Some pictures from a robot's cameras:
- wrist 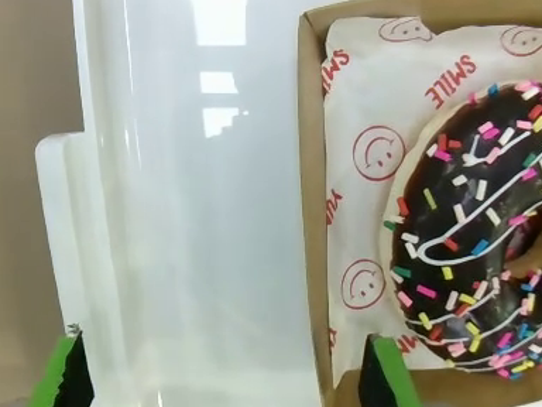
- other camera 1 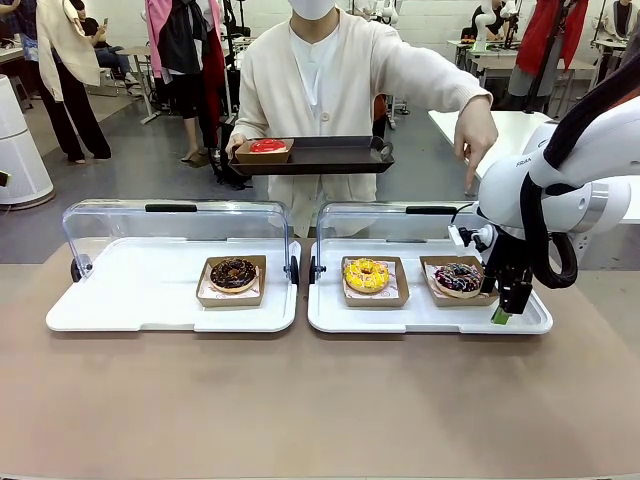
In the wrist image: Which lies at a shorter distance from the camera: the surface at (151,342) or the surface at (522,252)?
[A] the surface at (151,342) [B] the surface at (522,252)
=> B
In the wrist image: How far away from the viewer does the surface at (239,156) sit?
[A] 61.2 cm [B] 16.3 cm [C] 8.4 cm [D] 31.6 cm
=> B
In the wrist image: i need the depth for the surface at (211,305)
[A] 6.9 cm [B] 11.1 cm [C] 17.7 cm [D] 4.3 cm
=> C
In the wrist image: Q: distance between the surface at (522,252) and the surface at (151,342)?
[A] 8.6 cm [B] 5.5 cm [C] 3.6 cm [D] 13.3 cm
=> D
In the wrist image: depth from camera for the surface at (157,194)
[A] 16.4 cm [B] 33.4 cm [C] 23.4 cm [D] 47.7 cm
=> A
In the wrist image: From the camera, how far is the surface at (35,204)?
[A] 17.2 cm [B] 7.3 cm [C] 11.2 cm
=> A
